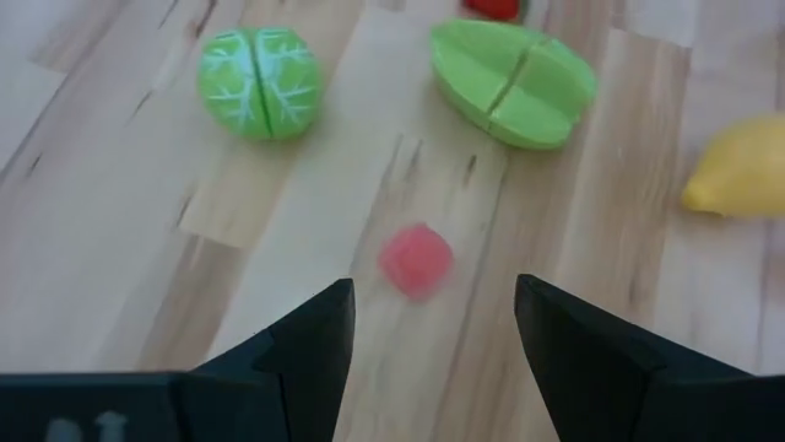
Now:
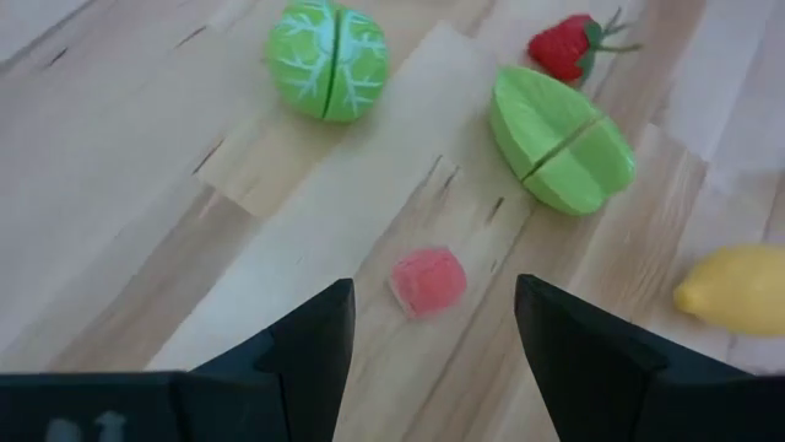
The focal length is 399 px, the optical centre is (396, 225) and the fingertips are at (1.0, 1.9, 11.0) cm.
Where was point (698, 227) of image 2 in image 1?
[694, 117]
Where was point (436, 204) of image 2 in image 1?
[408, 183]
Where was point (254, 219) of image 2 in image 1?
[241, 251]
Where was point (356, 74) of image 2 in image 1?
[284, 86]
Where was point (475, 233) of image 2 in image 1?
[456, 199]
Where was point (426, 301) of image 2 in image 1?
[416, 282]
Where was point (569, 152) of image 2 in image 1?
[519, 89]
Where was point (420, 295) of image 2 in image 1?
[408, 277]
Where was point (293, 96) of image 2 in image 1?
[236, 127]
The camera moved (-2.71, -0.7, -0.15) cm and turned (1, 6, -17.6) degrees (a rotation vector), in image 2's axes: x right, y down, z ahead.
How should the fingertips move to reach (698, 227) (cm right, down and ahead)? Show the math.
Match in image 1: (694, 117)
Lens distortion: small
Without the rotation = (694, 117) rotated by (-1, -6, 17.6) degrees = (649, 214)
Disparity in x = 649 − 698 = -49 px
Pixels from centre = 649 − 396 = 253 px
Depth = (focal length × move right − pixels from centre × move ahead) / disparity = (399 × (-2.71) − 253 × (-0.15)) / (-49) = (-1081.29 − (-37.95)) / (-49) = -1043.34 / (-49) = 21.3 cm
Right of the camera ≈ 16.4 cm
Down from the camera ≈ 0.1 cm
Offset = (right, down, depth) − fingertips = (16.4, 0.1, 21.3) − (1.0, 1.9, 11.0) = (15.4, -1.8, 10.3) cm
Between the fingers? no
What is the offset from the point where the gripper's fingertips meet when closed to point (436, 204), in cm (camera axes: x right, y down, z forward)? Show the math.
Match in image 1: (408, 183)
Lens distortion: small
Without the rotation = (408, 183) rotated by (-1, -6, 17.6) degrees = (378, 189)
Disparity in x = 378 − 436 = -58 px
Pixels from centre = 378 − 396 = -18 px
Depth = (focal length × move right − pixels from centre × move ahead) / disparity = (399 × (-2.71) − (-18) × (-0.15)) / (-58) = (-1081.29 − 2.7) / (-58) = -1083.99 / (-58) = 18.7 cm
Right of the camera = (x − centre x) × depth / focal length = (436 − 396) × 18.7 / 399 = 1.9 cm
Down from the camera = (y − centre y) × depth / focal length = (204 − 225) × 18.7 / 399 = -1.0 cm
Offset = (right, down, depth) − fingertips = (1.9, -1.0, 18.7) − (1.0, 1.9, 11.0) = (0.9, -2.9, 7.7) cm
Between the fingers? no
